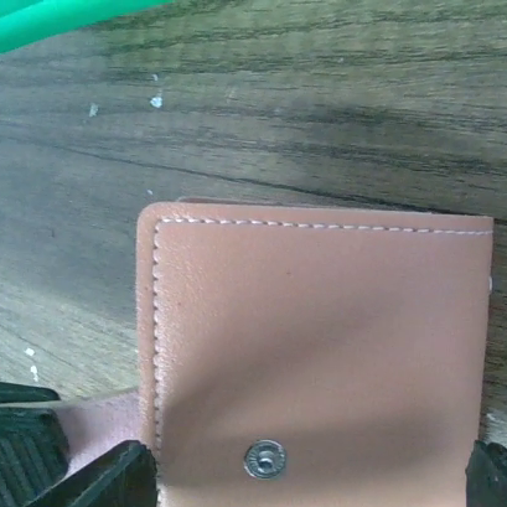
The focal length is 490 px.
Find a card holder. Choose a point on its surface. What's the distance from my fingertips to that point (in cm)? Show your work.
Where the fingertips would meet: at (311, 472), depth ≈ 9.5 cm
Card holder: at (313, 337), depth ≈ 9.8 cm
Forward = object depth − fingertip depth = 9.8 − 9.5 = 0.3 cm
Right of the fingertips ≈ 0.0 cm
Down from the fingertips ≈ -2.6 cm
Total distance = √(forward² + right² + down²) = √(0.3² + 0.0² + (-2.6)²) = 2.6 cm
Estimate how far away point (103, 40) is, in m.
0.17
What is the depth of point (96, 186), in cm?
18.3
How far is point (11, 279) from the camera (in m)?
0.22
